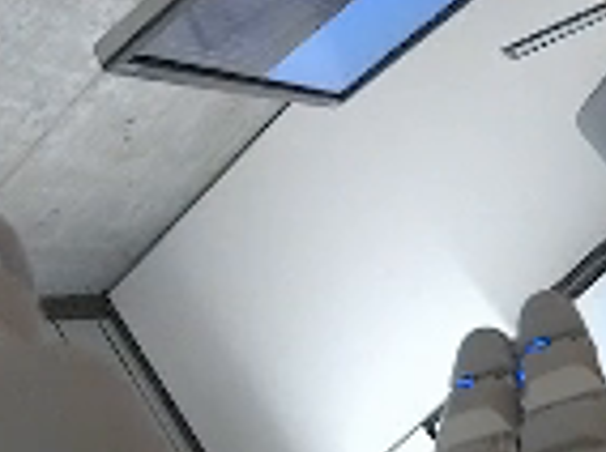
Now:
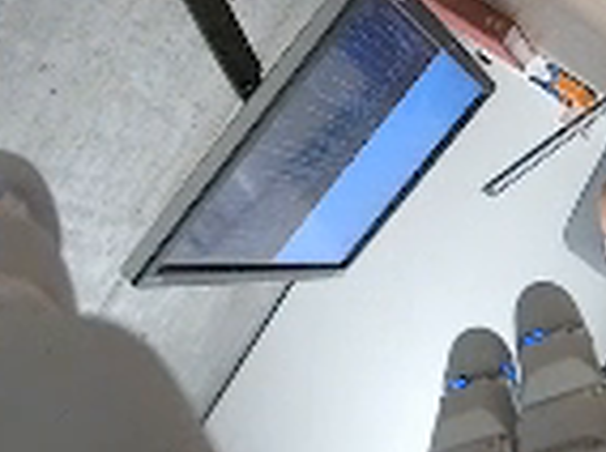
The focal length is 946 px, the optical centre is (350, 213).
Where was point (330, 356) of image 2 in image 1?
[317, 188]
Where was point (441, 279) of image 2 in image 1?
[441, 134]
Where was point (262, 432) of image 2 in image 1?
[236, 242]
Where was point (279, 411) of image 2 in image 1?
[256, 234]
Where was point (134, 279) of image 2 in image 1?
[113, 60]
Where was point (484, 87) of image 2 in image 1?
out of view
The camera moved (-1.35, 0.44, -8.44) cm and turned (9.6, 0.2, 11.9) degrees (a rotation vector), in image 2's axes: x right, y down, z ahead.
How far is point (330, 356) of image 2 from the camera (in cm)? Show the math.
In image 1: (317, 188)
Lens distortion: small, but non-square pixels can throw off triangulation
Depth by eye ≈ 277.0 cm
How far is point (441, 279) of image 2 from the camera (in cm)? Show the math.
In image 1: (441, 134)
Lens distortion: small
Without the rotation = (441, 134) rotated by (-9.6, -0.2, -11.9) degrees = (436, 275)
Shift in x = 436 - 441 = -5 px, too small to triangulate
Depth by eye ≈ 269.1 cm
